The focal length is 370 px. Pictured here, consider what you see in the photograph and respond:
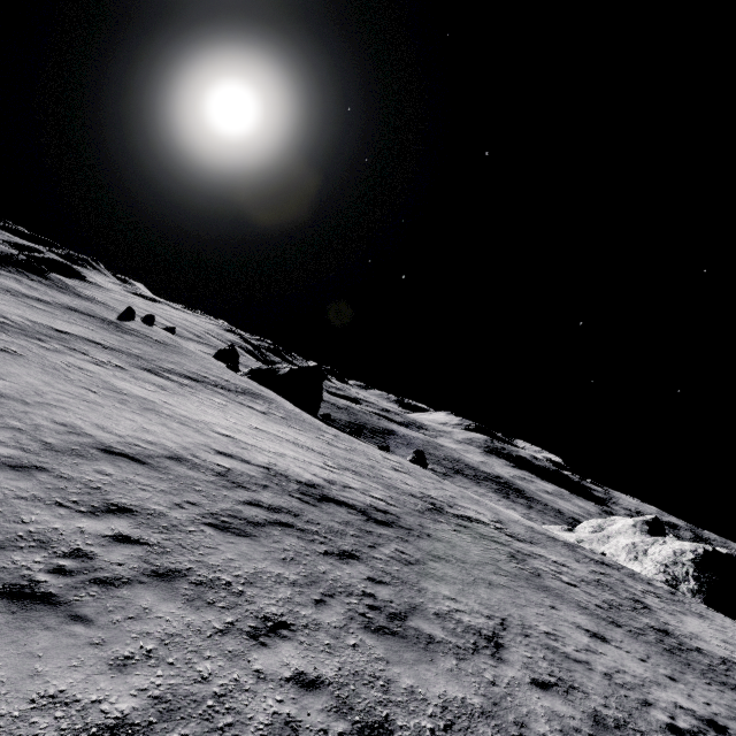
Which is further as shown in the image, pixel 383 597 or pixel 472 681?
pixel 383 597

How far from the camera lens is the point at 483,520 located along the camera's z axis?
22.1 m

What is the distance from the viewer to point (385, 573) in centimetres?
1012

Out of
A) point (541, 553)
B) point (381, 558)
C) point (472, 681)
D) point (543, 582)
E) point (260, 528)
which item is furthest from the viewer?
point (541, 553)

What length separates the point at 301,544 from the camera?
31.6 ft

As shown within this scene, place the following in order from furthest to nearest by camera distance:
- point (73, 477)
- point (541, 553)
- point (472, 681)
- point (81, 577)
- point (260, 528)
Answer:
point (541, 553)
point (260, 528)
point (73, 477)
point (472, 681)
point (81, 577)

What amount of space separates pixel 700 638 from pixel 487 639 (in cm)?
1580

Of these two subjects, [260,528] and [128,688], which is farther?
[260,528]

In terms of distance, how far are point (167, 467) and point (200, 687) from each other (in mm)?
7083

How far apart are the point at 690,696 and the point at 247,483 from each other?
14.7 m

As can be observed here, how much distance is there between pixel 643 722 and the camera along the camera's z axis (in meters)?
8.38

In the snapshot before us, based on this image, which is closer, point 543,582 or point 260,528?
point 260,528

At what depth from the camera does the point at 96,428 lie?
440 inches

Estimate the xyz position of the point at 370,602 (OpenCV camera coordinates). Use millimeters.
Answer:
(66, 5336, 8391)

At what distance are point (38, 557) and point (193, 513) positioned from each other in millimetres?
3365

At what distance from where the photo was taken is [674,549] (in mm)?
31547

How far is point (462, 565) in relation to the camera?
527 inches

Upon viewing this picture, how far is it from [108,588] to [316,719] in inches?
142

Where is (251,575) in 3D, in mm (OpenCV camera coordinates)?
(-2359, 4195, 7438)

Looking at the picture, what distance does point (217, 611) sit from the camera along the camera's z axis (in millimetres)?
6117

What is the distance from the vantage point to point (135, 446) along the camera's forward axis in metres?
11.1

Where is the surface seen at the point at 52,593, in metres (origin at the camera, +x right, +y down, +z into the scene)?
(-4.38, 3.14, 5.11)

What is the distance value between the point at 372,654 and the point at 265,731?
2.66 meters
